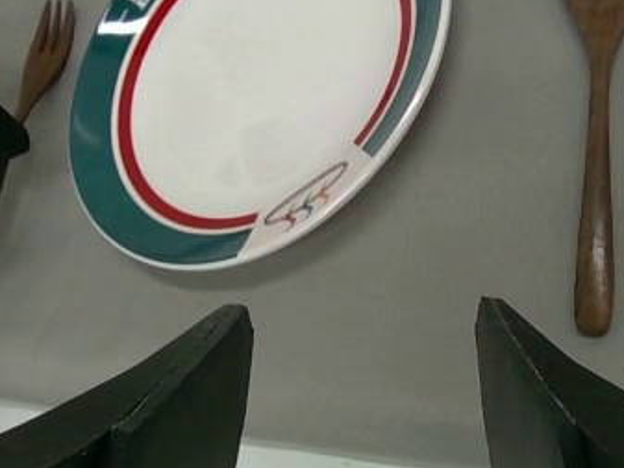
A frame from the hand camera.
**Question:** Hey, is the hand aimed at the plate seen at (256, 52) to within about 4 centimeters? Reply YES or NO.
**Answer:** NO

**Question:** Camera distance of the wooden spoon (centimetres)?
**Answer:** around 24.7 centimeters

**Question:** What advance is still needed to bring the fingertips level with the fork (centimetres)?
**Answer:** around 24.9 centimeters

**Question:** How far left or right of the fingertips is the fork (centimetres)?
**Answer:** left 18.6 centimeters

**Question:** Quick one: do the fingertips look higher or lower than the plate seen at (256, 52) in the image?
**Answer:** lower

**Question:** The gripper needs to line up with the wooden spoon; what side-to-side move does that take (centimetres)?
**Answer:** right 7.7 centimeters

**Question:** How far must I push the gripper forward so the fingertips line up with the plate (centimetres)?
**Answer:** around 19.6 centimeters

